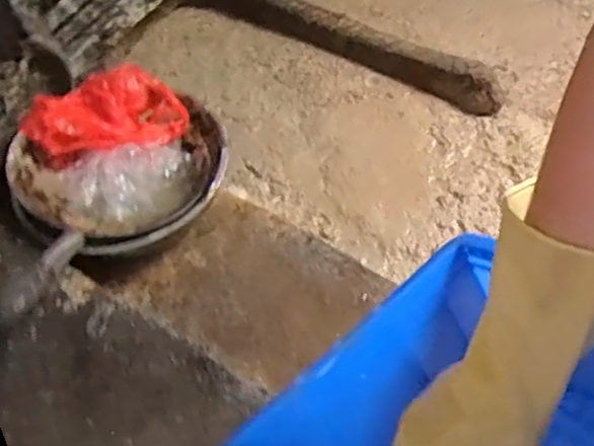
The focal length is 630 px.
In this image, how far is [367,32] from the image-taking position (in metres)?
1.238

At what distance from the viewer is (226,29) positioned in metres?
1.305

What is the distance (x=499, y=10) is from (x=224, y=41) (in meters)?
0.590

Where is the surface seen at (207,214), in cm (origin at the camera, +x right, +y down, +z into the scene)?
(-13.0, -1.2, 91.7)

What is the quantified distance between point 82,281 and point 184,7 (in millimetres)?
708

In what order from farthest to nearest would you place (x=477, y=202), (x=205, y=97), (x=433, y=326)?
(x=205, y=97) → (x=477, y=202) → (x=433, y=326)

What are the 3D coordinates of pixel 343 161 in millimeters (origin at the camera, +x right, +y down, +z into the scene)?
(81, -108, 1114)

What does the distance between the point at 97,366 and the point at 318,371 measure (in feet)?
0.960

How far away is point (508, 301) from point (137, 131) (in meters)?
0.669

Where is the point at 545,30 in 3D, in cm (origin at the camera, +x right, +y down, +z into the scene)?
(51.0, -39.4, 129.7)

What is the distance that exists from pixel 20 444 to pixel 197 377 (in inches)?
7.76

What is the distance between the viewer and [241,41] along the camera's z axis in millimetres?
1288

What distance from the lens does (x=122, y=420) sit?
0.699 metres

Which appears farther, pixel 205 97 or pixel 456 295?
pixel 205 97

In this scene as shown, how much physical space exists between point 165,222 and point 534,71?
81.1 cm

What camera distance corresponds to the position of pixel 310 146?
44.14 inches

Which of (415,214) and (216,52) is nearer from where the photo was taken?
(415,214)

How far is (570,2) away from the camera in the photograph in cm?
134.7

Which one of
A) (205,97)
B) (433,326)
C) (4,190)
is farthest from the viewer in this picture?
(205,97)

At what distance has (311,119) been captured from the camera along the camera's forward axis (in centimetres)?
117.4

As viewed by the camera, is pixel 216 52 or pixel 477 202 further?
pixel 216 52

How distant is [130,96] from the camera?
3.023 ft

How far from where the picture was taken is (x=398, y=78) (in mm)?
1225
